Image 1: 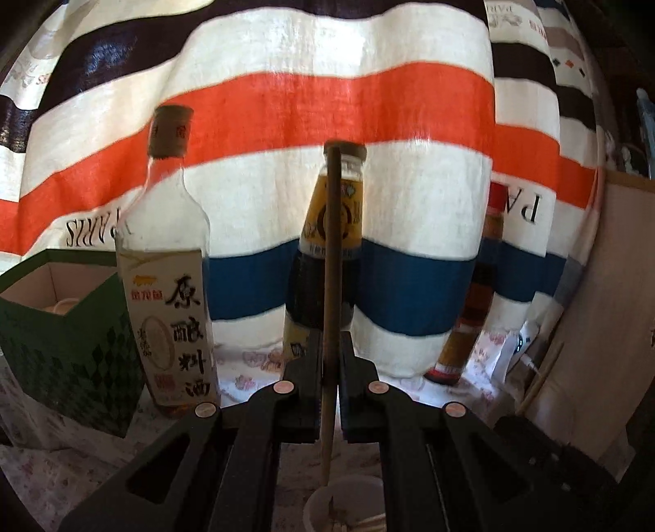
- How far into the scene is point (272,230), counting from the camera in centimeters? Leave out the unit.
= 19.5
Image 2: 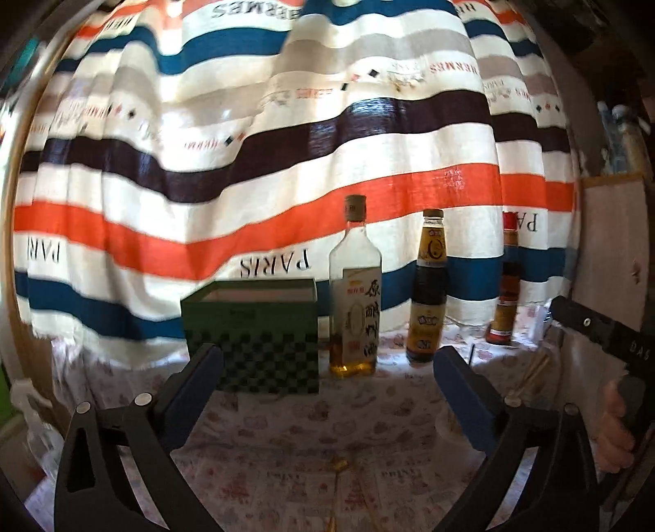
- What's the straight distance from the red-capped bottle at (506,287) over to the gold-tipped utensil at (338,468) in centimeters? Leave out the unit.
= 43.0
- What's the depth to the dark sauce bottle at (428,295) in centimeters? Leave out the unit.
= 36.4
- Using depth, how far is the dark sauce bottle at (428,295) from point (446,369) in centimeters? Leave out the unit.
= 29.3
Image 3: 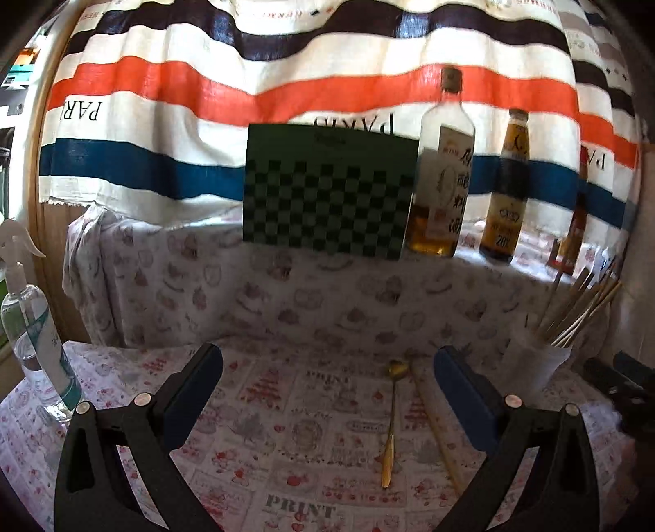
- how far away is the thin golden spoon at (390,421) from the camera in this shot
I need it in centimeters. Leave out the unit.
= 22.5
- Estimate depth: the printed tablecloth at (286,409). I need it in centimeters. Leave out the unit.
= 23.1
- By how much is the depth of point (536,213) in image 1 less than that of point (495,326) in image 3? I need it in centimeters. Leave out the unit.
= 10.3
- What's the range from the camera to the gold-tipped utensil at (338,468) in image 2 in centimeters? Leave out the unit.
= 30.1
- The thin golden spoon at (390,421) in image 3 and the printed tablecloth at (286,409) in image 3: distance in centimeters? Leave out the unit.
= 11.0
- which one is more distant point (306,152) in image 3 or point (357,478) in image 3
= point (306,152) in image 3
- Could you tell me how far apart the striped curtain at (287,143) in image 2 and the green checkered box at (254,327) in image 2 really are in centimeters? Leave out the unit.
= 25.5
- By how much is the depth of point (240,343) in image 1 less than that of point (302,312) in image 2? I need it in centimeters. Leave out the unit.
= 4.9
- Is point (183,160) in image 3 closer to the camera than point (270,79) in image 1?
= No.
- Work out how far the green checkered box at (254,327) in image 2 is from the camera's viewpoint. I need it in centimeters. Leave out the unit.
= 28.5
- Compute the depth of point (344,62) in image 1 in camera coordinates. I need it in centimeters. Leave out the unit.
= 15.2
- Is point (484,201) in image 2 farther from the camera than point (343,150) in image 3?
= Yes.
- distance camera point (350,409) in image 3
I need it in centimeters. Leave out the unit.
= 23.9
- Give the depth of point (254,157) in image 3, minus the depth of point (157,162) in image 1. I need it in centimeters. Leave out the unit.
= 10.4
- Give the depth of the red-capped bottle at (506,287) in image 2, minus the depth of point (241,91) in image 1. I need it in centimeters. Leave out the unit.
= 24.5
